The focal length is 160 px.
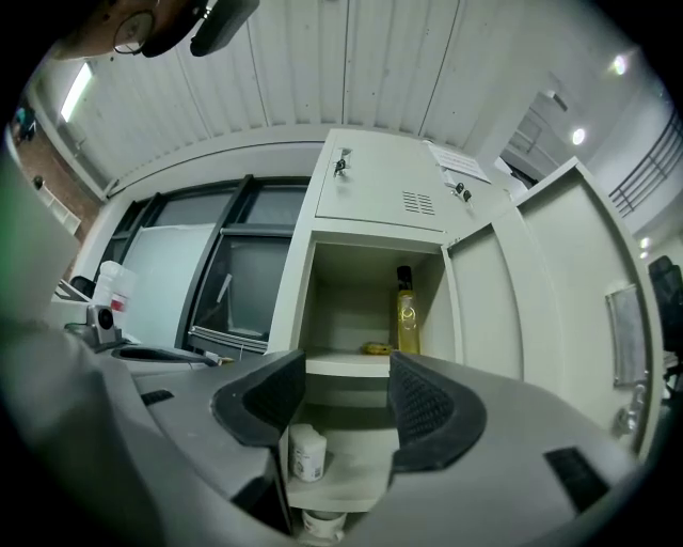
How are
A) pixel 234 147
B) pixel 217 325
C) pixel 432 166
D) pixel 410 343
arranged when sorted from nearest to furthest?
1. pixel 410 343
2. pixel 432 166
3. pixel 217 325
4. pixel 234 147

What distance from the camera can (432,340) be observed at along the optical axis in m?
0.304

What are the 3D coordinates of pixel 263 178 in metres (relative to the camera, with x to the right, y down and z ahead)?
(-0.838, -0.968, 1.431)

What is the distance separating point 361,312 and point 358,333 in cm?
8.5

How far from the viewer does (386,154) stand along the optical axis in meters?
0.393

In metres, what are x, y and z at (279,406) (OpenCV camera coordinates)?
(-0.033, 0.068, 0.065)

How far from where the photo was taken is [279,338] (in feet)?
0.657

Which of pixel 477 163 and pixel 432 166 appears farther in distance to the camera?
pixel 477 163

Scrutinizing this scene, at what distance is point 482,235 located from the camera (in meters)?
0.204

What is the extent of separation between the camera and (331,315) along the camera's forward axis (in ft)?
2.028

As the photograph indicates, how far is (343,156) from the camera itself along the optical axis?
0.376 meters

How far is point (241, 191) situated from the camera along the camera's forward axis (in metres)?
1.289

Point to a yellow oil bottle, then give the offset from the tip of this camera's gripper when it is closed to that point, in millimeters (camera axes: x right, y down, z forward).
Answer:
(406, 315), offset (135, 36, 207)

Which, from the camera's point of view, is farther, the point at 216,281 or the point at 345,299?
the point at 216,281

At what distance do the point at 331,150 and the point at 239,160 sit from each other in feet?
5.020

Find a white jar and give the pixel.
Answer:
(306, 453)

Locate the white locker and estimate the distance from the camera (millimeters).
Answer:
[374, 203], 305 millimeters

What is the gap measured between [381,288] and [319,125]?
1.598 metres

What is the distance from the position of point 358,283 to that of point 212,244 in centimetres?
118.6

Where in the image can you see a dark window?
(251, 288)

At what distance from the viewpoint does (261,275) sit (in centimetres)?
116.6
